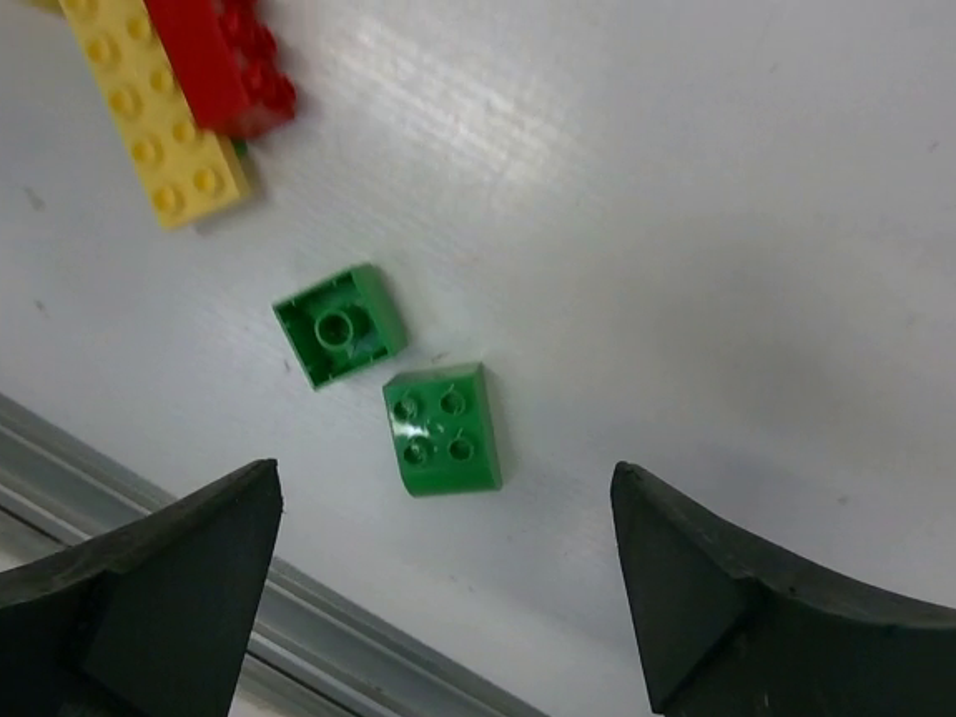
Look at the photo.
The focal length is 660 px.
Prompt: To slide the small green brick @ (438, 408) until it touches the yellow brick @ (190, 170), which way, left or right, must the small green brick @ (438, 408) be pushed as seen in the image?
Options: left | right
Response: left

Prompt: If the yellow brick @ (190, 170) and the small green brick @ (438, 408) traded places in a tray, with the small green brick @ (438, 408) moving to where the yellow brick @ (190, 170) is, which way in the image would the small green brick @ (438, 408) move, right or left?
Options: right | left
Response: left

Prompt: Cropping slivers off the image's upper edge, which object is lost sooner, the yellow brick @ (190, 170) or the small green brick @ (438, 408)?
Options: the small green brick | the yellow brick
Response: the yellow brick

